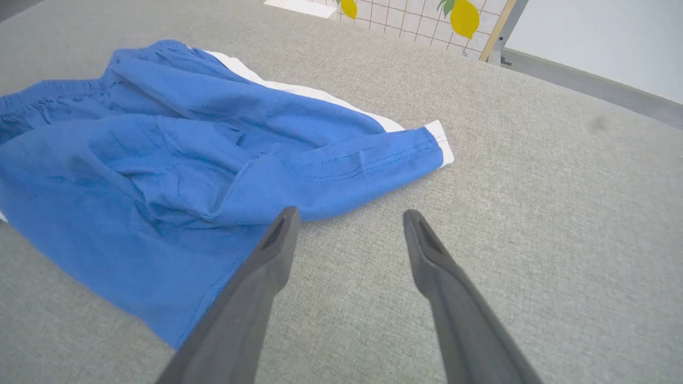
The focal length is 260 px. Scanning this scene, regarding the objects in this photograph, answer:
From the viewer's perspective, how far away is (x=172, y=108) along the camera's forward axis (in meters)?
0.199

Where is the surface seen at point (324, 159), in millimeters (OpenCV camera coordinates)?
(-13, -24, 202)

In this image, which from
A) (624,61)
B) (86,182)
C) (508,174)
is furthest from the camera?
(624,61)

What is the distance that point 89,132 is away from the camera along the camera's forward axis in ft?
0.543

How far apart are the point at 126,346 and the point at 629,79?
128.2 centimetres

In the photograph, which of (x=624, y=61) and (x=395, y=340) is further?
(x=624, y=61)

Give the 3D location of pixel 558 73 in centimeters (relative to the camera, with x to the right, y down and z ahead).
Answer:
(72.0, -39.1, 85.3)

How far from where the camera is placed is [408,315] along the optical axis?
165mm

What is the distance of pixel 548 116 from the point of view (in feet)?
0.882

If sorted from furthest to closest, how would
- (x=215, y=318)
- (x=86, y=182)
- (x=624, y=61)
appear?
(x=624, y=61)
(x=86, y=182)
(x=215, y=318)

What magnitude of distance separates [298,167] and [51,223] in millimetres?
173

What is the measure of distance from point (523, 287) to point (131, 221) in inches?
10.59

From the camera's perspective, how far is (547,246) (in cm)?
19.0

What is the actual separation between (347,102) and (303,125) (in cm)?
6.5

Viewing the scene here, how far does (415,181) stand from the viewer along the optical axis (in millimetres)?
213

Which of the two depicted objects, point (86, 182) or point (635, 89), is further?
point (635, 89)

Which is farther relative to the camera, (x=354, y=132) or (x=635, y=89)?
(x=635, y=89)

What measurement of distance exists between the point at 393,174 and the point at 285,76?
0.162m

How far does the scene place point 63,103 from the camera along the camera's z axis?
0.666 feet

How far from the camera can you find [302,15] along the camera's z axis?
1.144 feet

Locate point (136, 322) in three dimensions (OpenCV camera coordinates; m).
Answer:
(-0.132, 0.084, 0.164)

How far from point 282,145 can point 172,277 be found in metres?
0.119

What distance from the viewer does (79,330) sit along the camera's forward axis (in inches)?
6.41
